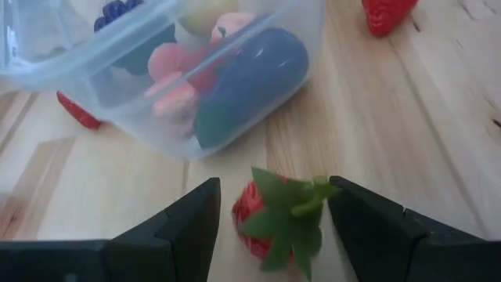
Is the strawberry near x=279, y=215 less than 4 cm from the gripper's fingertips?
yep

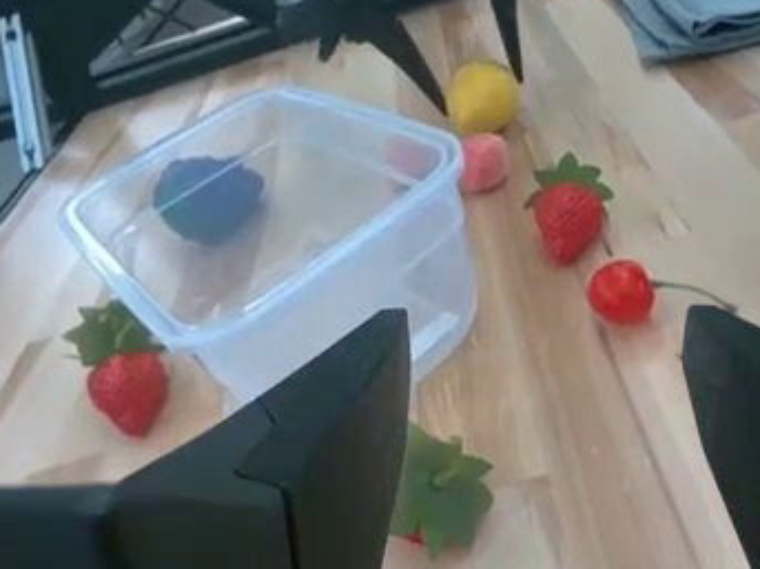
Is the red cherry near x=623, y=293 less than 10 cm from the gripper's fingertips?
nope

